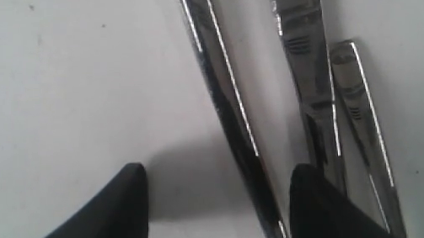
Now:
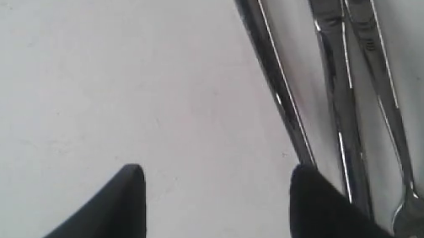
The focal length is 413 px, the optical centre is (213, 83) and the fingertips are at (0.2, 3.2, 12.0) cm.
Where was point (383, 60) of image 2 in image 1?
[375, 134]
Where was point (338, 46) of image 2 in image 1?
[328, 131]
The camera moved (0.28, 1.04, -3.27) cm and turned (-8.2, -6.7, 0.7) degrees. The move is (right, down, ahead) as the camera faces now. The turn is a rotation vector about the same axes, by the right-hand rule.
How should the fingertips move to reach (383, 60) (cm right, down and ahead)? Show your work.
In image 1: (375, 134)
Lens distortion: small
Without the rotation = (375, 134) rotated by (8.2, 6.7, -0.7) degrees = (433, 73)
Shift in x = 433 − 383 = 50 px
Pixels from centre = 433 − 213 = 220 px
Depth = (focal length × move right − pixels from centre × move ahead) / shift = (413 × 0.28 − 220 × (-3.27)) / 50 = (115.64 − (-719.4)) / 50 = 835.04 / 50 = 16.7 cm
Right of the camera = (x − centre x) × depth / focal length = (383 − 213) × 16.7 / 413 = 6.9 cm
Down from the camera = (y − centre y) × depth / focal length = (60 − 83) × 16.7 / 413 = -0.9 cm
Offset = (right, down, depth) − fingertips = (6.9, -0.9, 16.7) − (0.2, 3.2, 12.0) = (6.7, -4.1, 4.7) cm
Would the fingertips close on that exact spot? no
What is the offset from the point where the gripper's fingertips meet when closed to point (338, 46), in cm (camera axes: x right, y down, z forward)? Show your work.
In image 1: (328, 131)
Lens distortion: small
Without the rotation = (328, 131) rotated by (8.2, 6.7, -0.7) degrees = (381, 71)
Shift in x = 381 − 338 = 43 px
Pixels from centre = 381 − 213 = 168 px
Depth = (focal length × move right − pixels from centre × move ahead) / shift = (413 × 0.28 − 168 × (-3.27)) / 43 = (115.64 − (-549.36)) / 43 = 665 / 43 = 15.5 cm
Right of the camera = (x − centre x) × depth / focal length = (338 − 213) × 15.5 / 413 = 4.7 cm
Down from the camera = (y − centre y) × depth / focal length = (46 − 83) × 15.5 / 413 = -1.4 cm
Offset = (right, down, depth) − fingertips = (4.7, -1.4, 15.5) − (0.2, 3.2, 12.0) = (4.5, -4.6, 3.5) cm
Would the fingertips close on that exact spot? no
